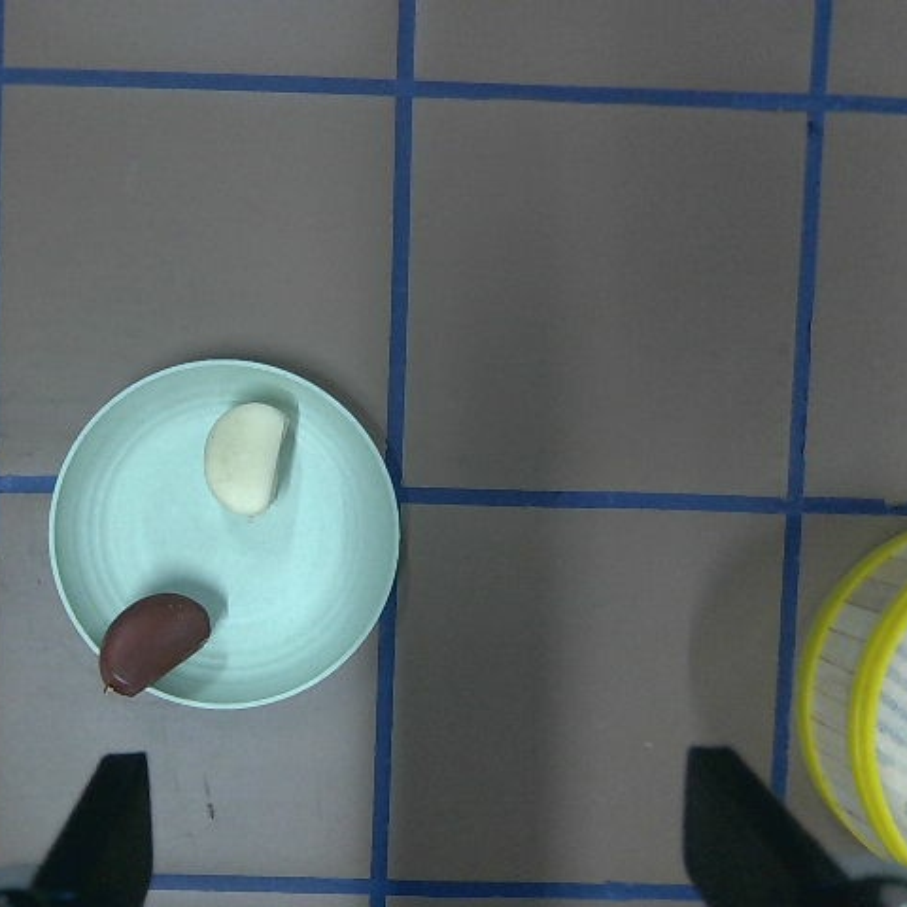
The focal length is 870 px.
[INFO] shift to point the jaws at the cream bun: Left by 67 millimeters; up by 22 millimeters.
